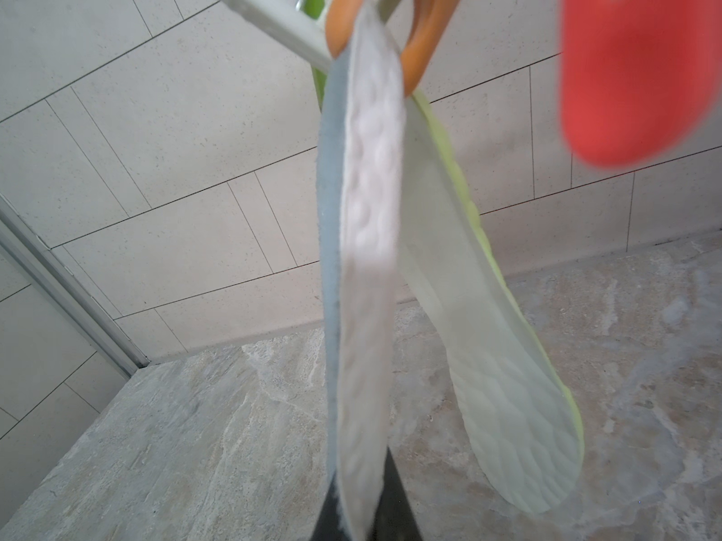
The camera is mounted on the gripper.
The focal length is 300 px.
Please report the distance between the lens and pixel [72, 73]. In m, please. Digits only.
=> 0.325
Compute the norm of the vector from pixel [510, 42] to pixel [582, 507]. In m, please. Digits only.
=> 0.329
For this image, determine the depth of pixel [548, 145]. In m, please. Digits only.
=> 0.304
